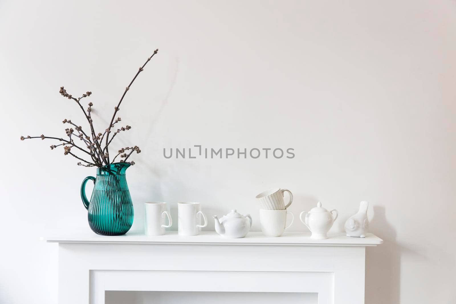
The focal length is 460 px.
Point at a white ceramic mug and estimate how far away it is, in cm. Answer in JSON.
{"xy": [274, 222], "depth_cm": 147.7}
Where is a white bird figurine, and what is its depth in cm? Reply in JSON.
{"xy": [358, 222], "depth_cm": 148.4}
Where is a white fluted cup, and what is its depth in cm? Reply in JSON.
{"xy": [274, 199], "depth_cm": 149.2}
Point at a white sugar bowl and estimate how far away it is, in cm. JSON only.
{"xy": [319, 221], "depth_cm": 145.1}
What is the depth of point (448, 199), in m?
1.587
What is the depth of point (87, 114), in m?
1.601
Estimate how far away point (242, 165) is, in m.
1.597
